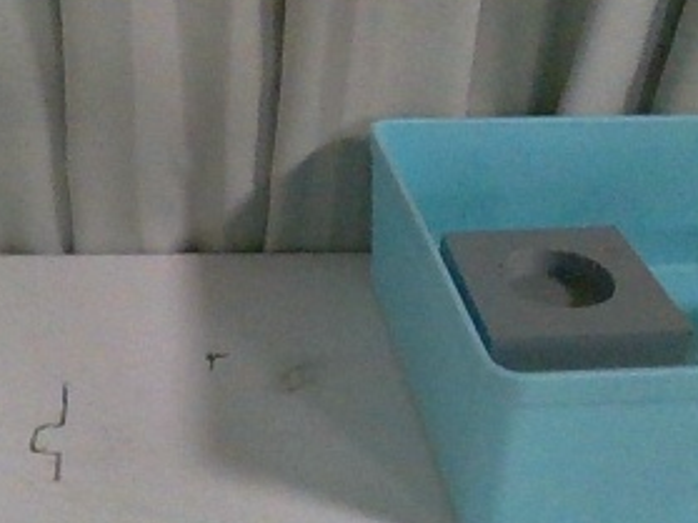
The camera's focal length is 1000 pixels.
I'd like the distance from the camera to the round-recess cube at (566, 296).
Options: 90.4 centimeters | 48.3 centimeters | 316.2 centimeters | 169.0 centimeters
48.3 centimeters
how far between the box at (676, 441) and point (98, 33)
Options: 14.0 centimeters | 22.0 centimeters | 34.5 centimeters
34.5 centimeters
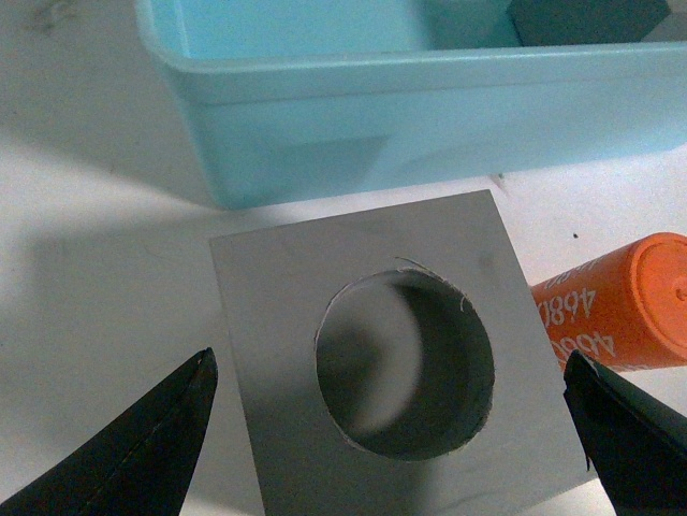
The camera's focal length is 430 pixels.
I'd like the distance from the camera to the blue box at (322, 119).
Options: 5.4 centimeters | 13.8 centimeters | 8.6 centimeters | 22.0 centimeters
13.8 centimeters
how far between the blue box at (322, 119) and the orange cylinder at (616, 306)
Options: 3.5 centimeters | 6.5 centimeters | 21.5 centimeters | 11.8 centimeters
11.8 centimeters
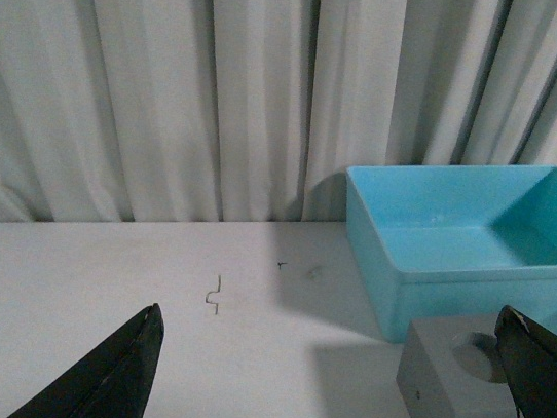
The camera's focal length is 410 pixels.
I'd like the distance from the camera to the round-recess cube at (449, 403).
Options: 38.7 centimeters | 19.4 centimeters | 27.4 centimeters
27.4 centimeters
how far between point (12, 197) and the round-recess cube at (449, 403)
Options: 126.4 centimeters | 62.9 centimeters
62.9 centimeters
